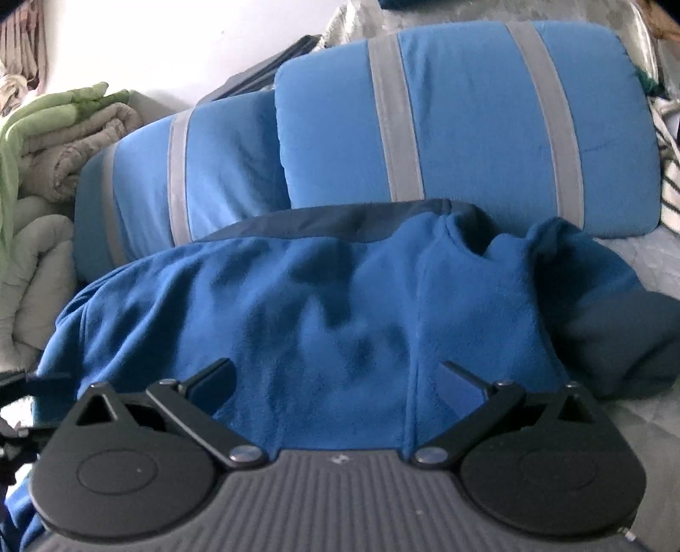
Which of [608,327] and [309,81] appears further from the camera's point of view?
[309,81]

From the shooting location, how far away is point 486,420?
6.8 cm

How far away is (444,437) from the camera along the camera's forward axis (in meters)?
0.062

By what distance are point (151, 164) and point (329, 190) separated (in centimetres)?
35.1

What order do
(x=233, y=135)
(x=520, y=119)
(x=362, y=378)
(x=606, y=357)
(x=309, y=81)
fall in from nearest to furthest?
(x=606, y=357) < (x=362, y=378) < (x=520, y=119) < (x=309, y=81) < (x=233, y=135)

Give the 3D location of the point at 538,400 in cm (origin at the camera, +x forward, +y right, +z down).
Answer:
(7.6, 5.9, 3.2)

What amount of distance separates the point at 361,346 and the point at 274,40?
78.1 centimetres

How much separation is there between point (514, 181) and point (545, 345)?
0.261 meters

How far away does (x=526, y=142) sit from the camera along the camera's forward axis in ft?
0.996

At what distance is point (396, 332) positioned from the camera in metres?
0.239

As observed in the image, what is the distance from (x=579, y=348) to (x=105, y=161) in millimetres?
804

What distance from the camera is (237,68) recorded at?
2.164 ft

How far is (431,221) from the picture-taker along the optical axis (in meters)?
0.264

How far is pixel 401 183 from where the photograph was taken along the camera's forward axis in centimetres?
37.5

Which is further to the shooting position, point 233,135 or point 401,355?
point 233,135

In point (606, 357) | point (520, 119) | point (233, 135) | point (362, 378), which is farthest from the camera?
point (233, 135)

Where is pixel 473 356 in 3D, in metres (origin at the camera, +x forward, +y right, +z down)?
(0.173, 0.079, 0.039)

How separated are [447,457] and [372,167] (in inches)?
14.94

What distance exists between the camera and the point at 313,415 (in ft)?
0.696

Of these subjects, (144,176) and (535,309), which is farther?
(144,176)

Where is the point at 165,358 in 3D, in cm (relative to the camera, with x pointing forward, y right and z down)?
(24.2, -15.2, 6.0)

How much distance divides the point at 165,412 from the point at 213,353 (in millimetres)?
180

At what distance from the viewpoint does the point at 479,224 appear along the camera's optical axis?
26.2cm
